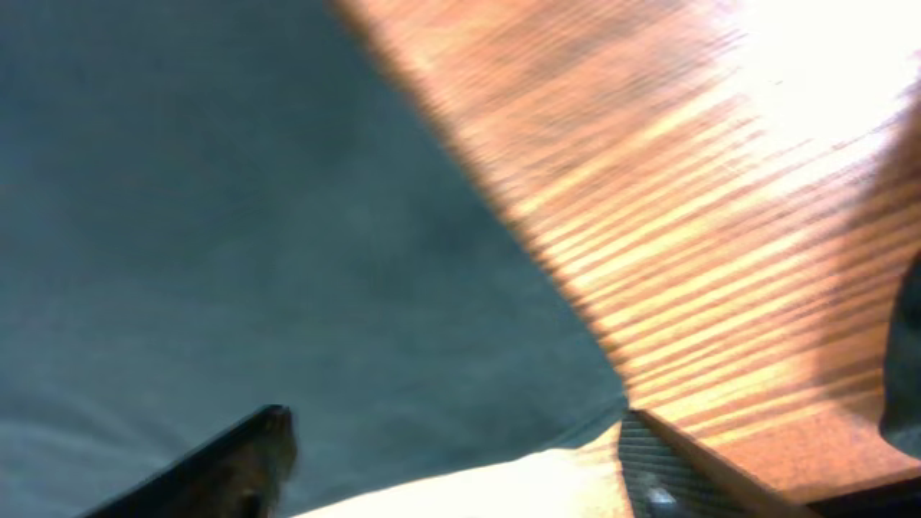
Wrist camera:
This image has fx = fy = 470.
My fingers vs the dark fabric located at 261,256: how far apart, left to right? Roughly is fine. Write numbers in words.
Left by five centimetres.
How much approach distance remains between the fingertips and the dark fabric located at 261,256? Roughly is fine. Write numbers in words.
Five centimetres.
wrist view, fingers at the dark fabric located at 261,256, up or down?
Up.
